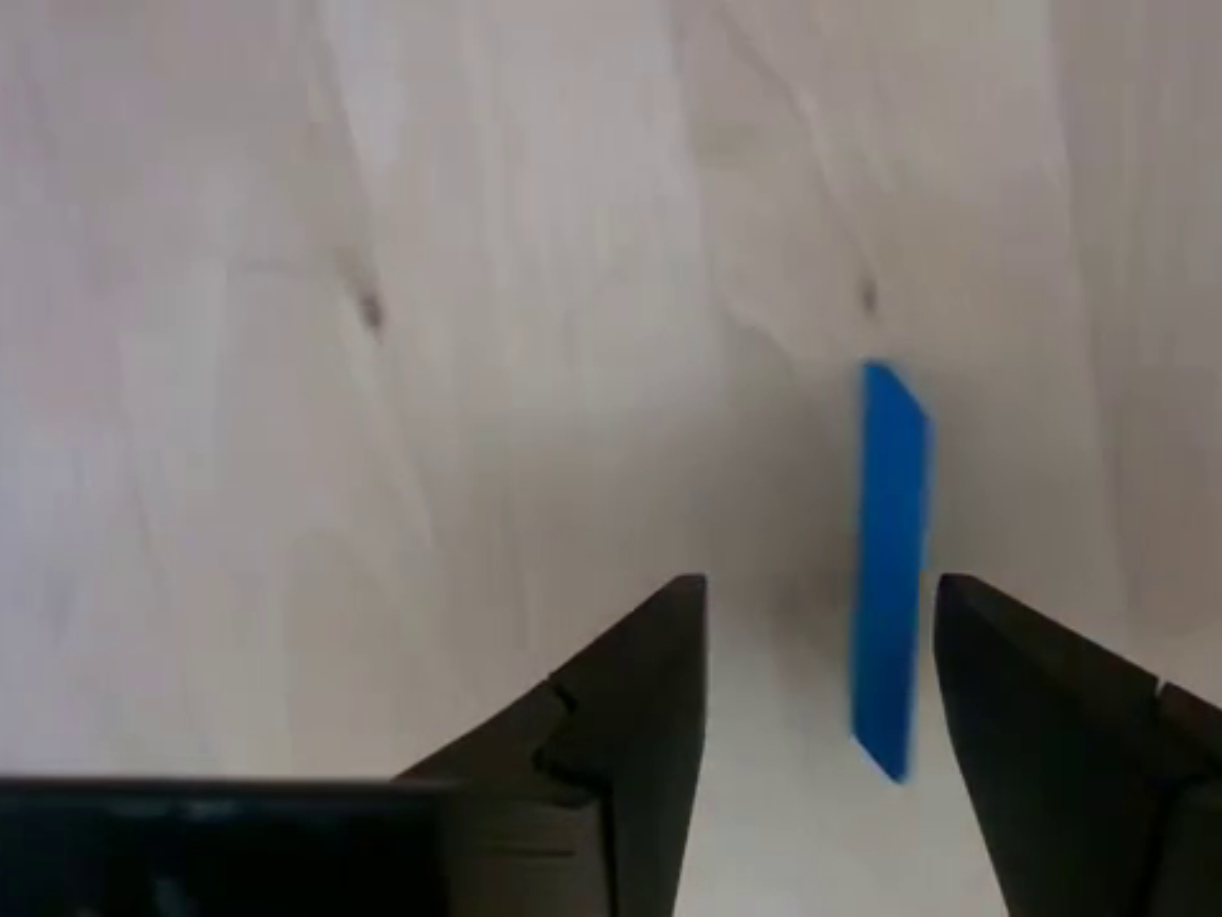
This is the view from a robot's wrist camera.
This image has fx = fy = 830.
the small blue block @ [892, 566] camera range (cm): 11
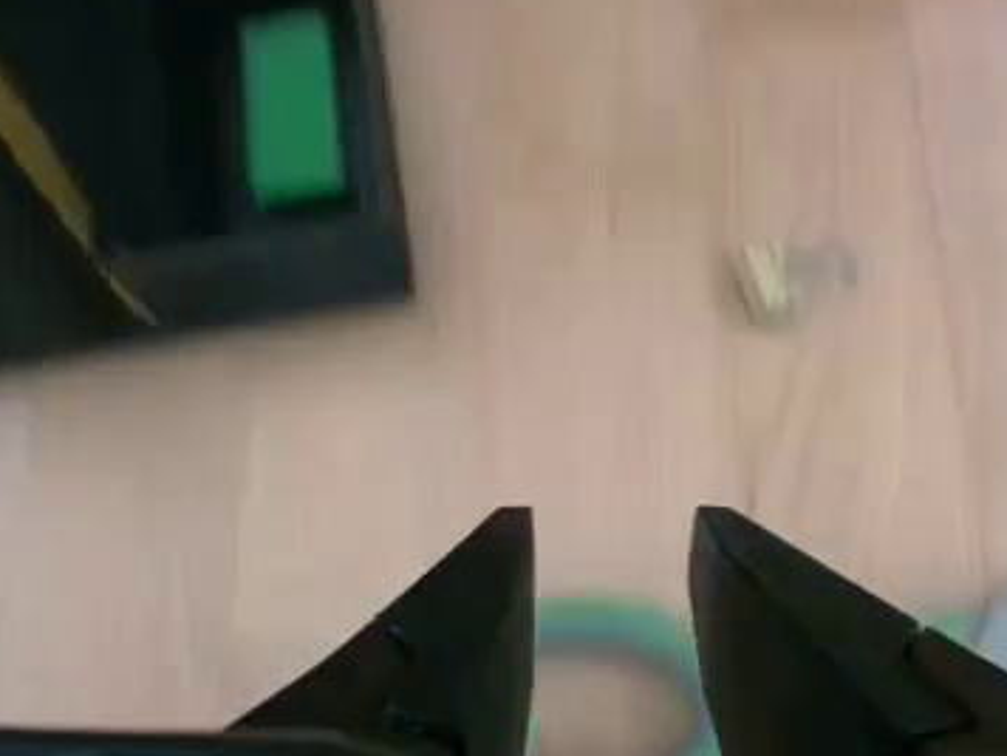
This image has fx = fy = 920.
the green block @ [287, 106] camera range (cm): 20
